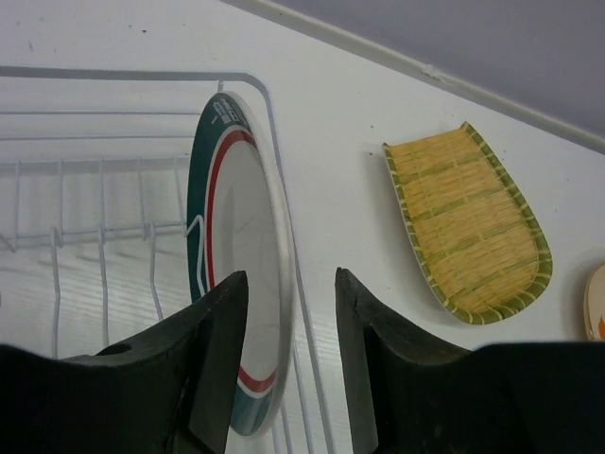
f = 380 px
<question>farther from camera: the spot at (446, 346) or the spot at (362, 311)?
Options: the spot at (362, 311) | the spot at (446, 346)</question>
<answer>the spot at (362, 311)</answer>
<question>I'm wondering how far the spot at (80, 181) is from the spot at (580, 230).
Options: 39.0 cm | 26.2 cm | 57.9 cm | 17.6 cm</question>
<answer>57.9 cm</answer>
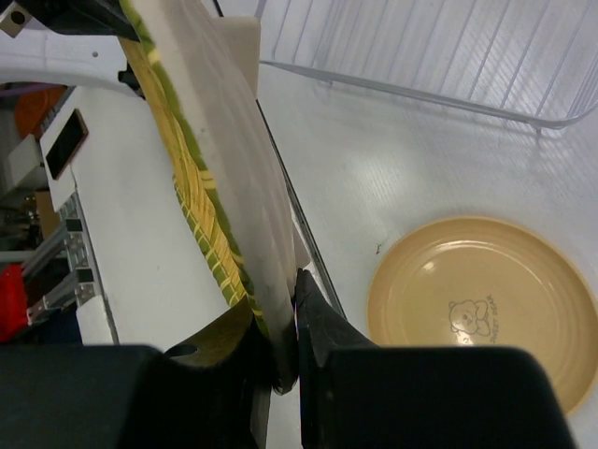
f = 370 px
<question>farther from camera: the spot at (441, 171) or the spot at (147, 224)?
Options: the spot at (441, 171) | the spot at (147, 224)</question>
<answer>the spot at (147, 224)</answer>
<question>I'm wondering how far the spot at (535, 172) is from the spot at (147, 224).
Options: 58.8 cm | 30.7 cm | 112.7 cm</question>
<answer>58.8 cm</answer>
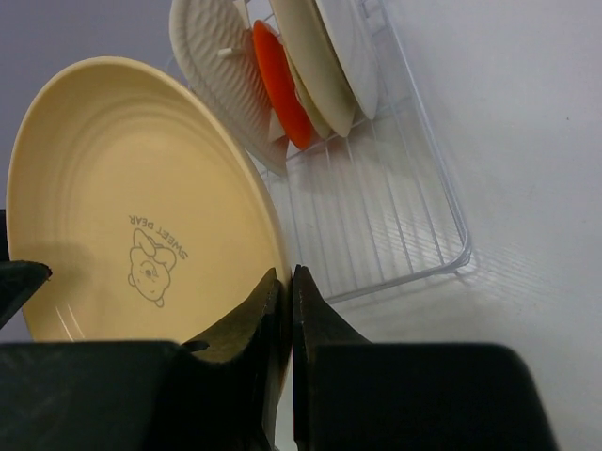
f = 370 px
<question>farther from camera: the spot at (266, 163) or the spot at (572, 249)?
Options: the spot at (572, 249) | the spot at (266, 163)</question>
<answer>the spot at (266, 163)</answer>
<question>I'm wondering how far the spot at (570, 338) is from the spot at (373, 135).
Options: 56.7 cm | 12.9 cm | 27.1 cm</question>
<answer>27.1 cm</answer>
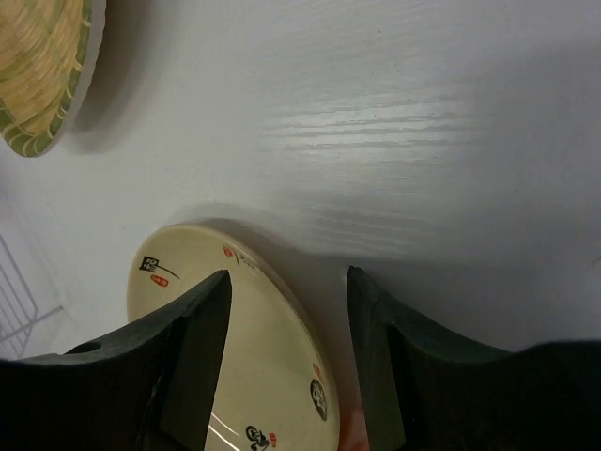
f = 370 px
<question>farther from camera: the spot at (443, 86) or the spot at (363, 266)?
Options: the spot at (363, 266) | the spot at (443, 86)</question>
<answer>the spot at (363, 266)</answer>
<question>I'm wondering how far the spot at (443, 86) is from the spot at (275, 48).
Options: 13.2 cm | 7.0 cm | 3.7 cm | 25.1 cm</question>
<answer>7.0 cm</answer>
